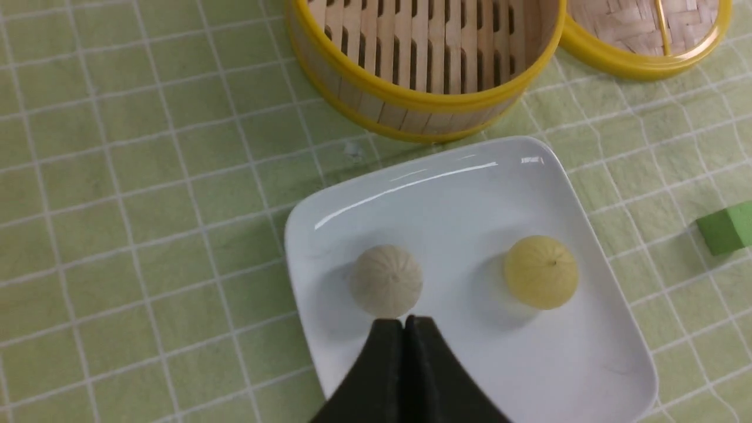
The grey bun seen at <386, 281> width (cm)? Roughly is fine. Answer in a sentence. The estimated width of the grey bun seen at <386, 281> is 5 centimetres.
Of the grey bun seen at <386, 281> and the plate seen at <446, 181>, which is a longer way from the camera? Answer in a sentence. Looking at the grey bun seen at <386, 281> and the plate seen at <446, 181>, the one further back is the plate.
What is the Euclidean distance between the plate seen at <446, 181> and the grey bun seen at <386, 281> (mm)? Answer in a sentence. The real-world distance between the plate seen at <446, 181> and the grey bun seen at <386, 281> is approximately 109 millimetres.
